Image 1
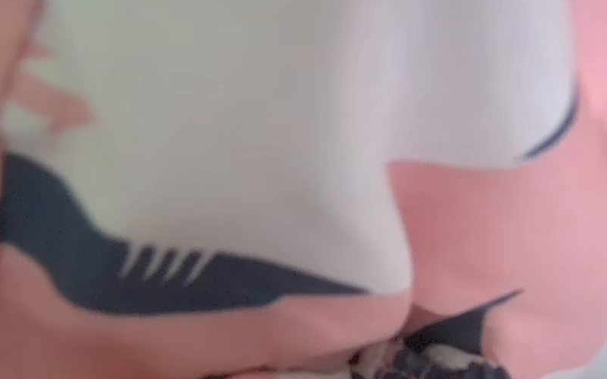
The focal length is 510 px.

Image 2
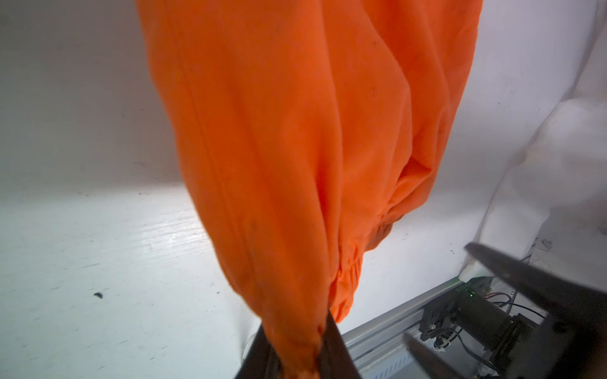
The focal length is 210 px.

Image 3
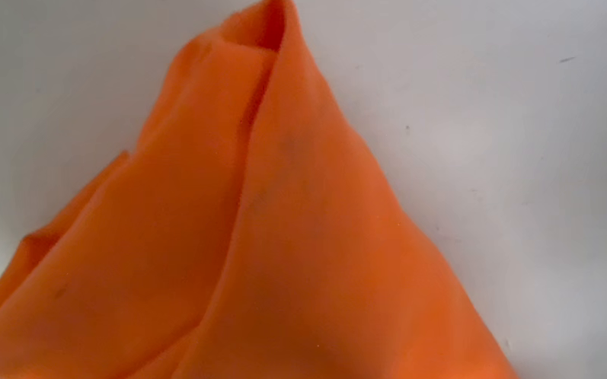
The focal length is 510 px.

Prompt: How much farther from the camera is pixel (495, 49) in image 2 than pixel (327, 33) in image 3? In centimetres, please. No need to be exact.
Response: 10

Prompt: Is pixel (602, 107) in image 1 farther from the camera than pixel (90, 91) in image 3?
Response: No.

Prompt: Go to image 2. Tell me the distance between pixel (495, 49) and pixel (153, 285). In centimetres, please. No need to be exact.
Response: 39

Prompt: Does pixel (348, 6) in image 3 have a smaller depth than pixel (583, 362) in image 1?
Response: No.

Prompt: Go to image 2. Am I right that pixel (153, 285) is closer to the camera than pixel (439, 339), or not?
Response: Yes.

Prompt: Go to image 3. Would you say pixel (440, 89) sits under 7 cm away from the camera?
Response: No.

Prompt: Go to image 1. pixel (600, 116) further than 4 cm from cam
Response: Yes.

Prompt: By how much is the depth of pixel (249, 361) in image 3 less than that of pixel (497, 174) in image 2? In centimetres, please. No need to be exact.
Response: 22

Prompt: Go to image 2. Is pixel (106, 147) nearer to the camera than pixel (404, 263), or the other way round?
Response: pixel (106, 147)

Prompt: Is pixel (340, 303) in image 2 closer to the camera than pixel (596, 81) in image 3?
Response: Yes.

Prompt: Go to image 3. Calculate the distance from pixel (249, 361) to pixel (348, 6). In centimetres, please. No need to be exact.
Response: 9

